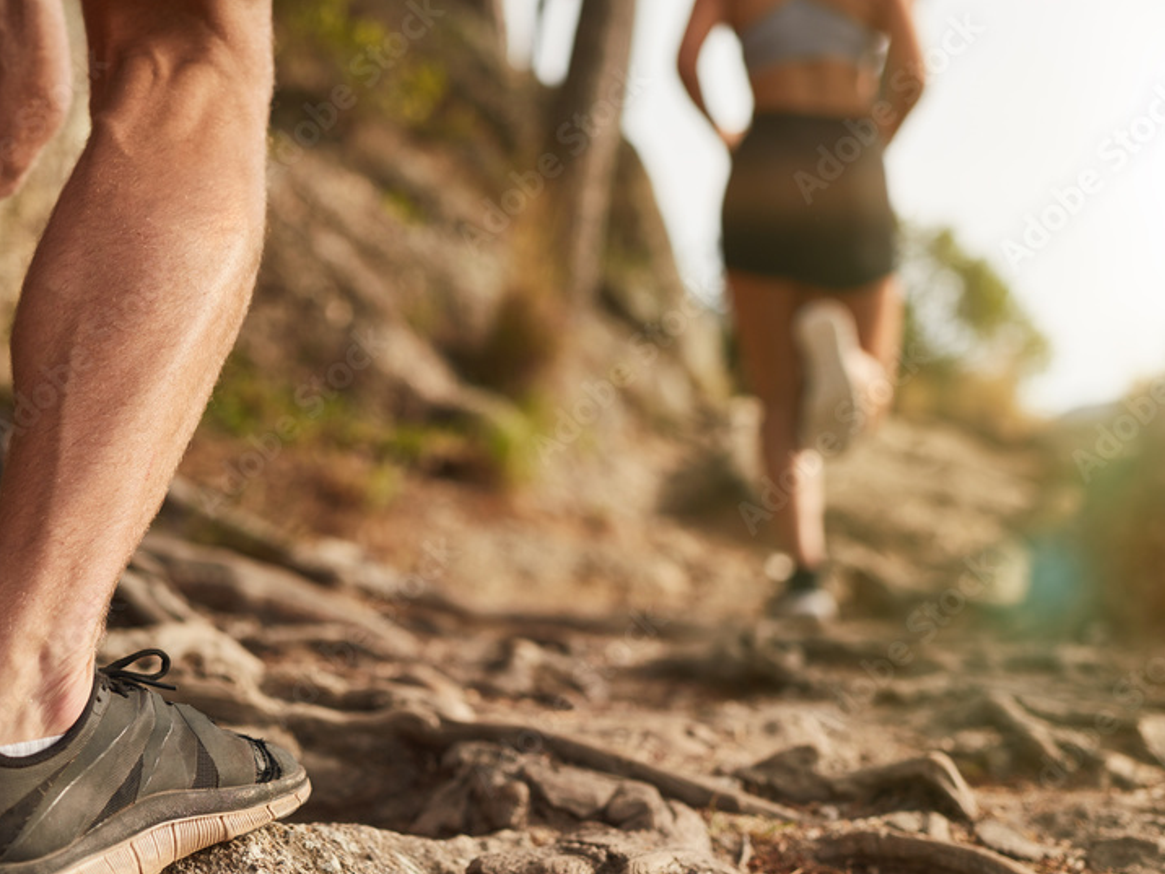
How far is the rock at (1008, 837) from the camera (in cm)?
172.3
